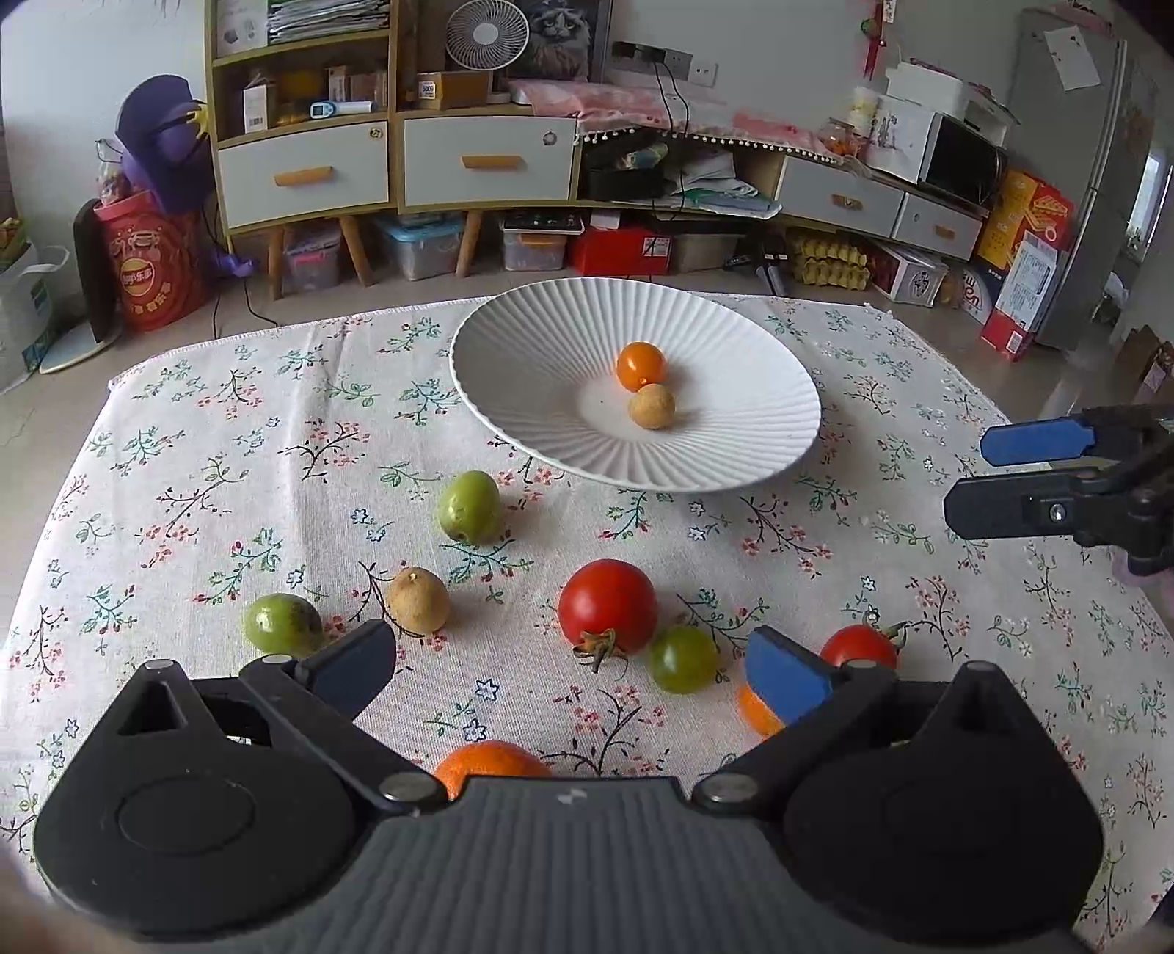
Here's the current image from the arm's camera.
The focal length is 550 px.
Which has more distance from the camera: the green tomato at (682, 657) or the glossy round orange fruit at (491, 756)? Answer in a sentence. In terms of distance to the camera, between the glossy round orange fruit at (491, 756) and the green tomato at (682, 657) the larger belongs to the green tomato.
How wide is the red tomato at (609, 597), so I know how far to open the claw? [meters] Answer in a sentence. To fit around the red tomato at (609, 597), the fingers should spread 0.038 metres.
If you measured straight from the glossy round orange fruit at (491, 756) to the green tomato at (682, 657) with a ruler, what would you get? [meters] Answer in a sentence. A straight line from the glossy round orange fruit at (491, 756) to the green tomato at (682, 657) would be 0.082 metres long.
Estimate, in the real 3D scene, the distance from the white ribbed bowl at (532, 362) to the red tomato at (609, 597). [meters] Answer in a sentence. The real-world distance between the white ribbed bowl at (532, 362) and the red tomato at (609, 597) is approximately 0.169 metres.
